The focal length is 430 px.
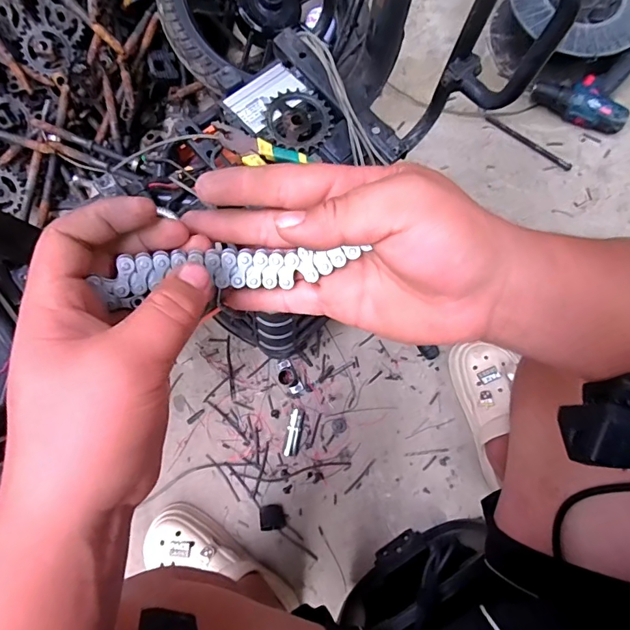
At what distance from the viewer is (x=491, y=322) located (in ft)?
0.707

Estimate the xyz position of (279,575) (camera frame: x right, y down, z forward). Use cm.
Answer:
(-5.9, 43.7, 72.8)

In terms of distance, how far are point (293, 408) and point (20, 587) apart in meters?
0.620

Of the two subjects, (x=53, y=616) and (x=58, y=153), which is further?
(x=58, y=153)

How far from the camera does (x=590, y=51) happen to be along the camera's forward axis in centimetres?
81.8

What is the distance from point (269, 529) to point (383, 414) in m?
0.274

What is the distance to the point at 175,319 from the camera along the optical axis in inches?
7.24

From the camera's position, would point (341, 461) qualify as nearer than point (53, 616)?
No

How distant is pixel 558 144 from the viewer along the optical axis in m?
0.910

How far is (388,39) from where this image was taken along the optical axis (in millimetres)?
513

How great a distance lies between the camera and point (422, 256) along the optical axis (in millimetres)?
187

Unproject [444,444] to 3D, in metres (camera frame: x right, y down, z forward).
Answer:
(0.231, 0.230, 0.772)

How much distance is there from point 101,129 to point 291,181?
2.697ft

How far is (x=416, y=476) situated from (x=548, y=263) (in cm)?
64.0

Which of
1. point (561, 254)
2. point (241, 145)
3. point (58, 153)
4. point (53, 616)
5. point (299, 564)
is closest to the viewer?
point (53, 616)

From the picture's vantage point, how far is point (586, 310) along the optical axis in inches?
8.19

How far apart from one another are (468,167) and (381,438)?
0.582 m

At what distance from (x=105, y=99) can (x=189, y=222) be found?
2.586 feet

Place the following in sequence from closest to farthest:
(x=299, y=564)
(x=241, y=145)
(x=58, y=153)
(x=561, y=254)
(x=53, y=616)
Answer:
(x=53, y=616) < (x=561, y=254) < (x=241, y=145) < (x=299, y=564) < (x=58, y=153)

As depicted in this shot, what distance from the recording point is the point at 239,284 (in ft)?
0.769

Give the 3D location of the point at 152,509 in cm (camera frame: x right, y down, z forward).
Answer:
(-28.6, 34.2, 76.3)

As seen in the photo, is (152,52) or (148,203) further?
(152,52)

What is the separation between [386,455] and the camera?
30.19 inches
